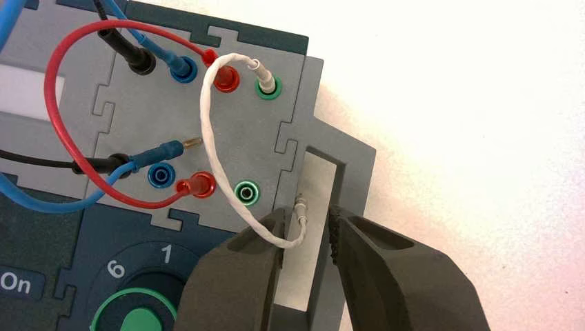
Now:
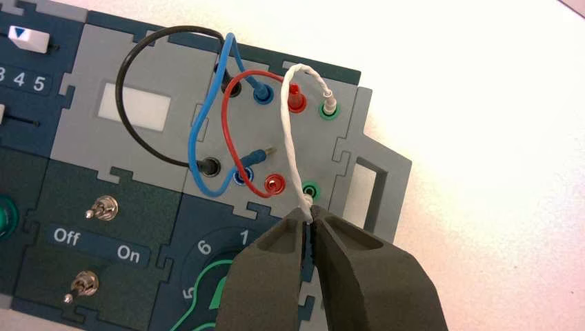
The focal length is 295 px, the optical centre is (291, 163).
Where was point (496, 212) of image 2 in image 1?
[481, 205]
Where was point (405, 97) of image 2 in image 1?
[375, 75]
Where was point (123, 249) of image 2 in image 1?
[8, 277]
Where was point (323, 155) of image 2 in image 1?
[263, 145]
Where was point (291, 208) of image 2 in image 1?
[227, 214]
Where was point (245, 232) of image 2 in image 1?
[167, 247]
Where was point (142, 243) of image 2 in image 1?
[34, 268]
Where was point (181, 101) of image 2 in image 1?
[77, 82]
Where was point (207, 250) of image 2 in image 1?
[119, 273]
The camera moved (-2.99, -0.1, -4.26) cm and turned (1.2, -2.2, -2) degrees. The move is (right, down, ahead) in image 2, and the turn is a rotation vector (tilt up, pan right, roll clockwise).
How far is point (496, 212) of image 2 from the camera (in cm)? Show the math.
Same point in image 1: (481, 205)
Lens distortion: small
Corrected for the turn = (481, 205) rotated by (-1.2, 2.2, 2) degrees = (496, 220)
Shift in y = 220 - 212 = 8 px, too small to triangulate
Estimated depth ~ 27.5 cm
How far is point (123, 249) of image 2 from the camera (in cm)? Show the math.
Same point in image 1: (8, 277)
Lens distortion: small
Corrected for the turn = (8, 277) rotated by (-1.2, 2.2, 2) degrees = (23, 270)
Shift in x = 23 - 123 = -100 px
Pixels from centre = 23 - 291 = -268 px
Depth = (focal length * move right - pixels from centre * move ahead) / shift = (295 * (-2.99) - (-268) * (-4.26)) / (-100) = (-882.05 - 1141.68) / (-100) = -2023.73 / (-100) = 20.2 cm
